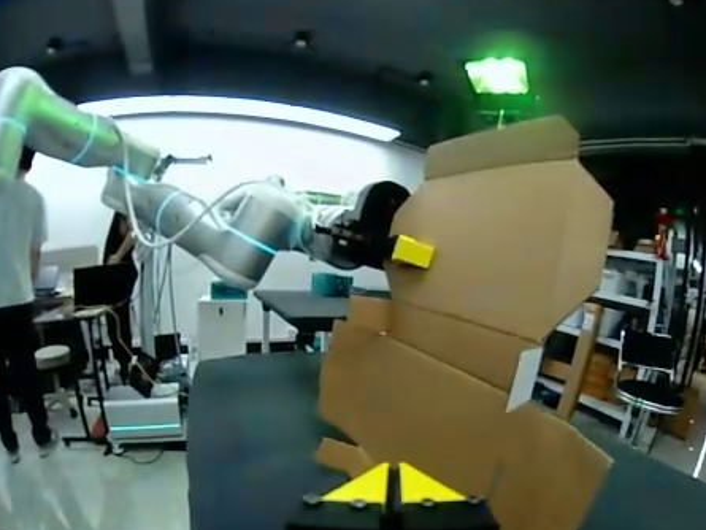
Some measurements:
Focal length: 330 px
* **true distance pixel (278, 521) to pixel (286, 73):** 371.0 cm
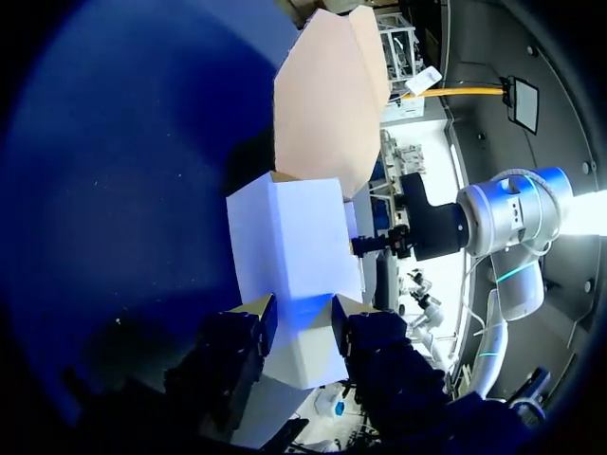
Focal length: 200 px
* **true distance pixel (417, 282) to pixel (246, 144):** 221.3 cm
